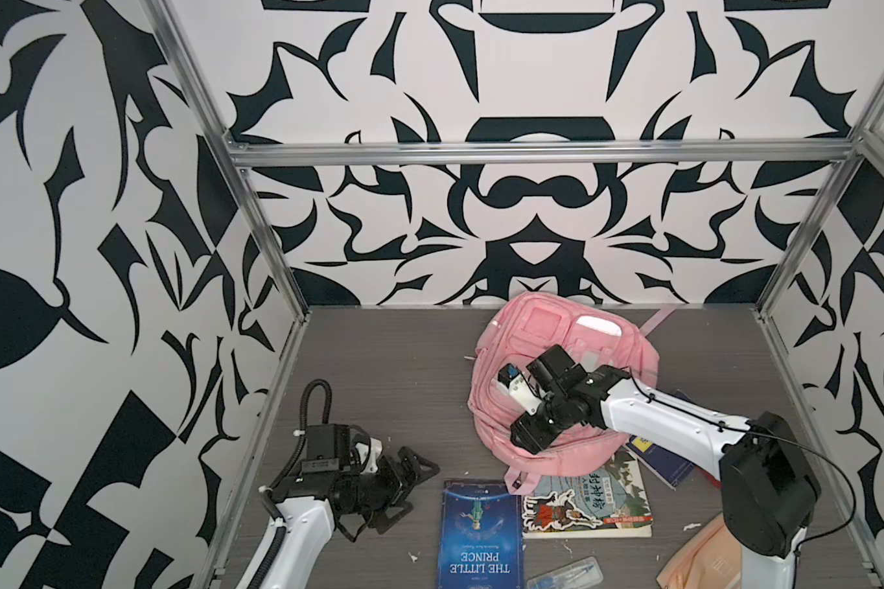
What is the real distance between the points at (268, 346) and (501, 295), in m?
0.574
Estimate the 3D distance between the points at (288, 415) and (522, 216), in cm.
67.0
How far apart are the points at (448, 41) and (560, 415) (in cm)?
65.0
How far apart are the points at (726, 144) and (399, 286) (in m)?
0.793
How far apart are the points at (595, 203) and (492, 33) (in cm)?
39.1
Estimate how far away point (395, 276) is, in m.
1.213
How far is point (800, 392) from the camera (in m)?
1.145
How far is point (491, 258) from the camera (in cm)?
118.2
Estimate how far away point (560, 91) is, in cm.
88.9
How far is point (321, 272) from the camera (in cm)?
120.7
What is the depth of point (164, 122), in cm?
82.2
